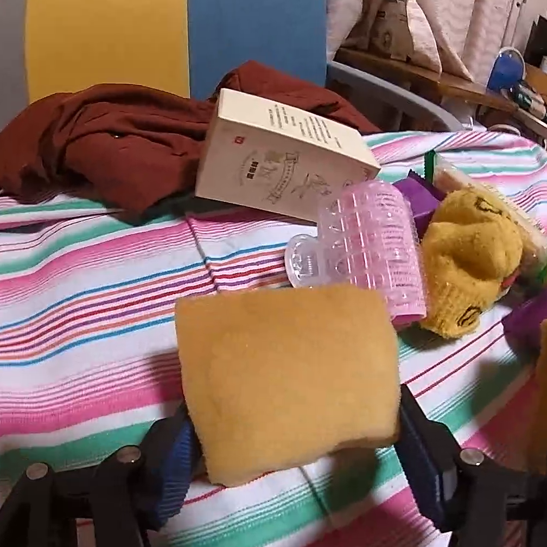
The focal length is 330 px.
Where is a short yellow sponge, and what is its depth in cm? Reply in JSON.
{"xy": [285, 377], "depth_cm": 9.3}
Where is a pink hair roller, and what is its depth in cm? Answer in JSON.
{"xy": [375, 253], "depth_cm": 13.8}
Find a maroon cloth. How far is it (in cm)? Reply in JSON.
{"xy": [112, 144], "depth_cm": 17.4}
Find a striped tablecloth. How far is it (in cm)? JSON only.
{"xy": [36, 301], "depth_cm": 14.0}
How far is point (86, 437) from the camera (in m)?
0.100
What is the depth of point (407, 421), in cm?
9.3
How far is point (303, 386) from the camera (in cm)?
9.3
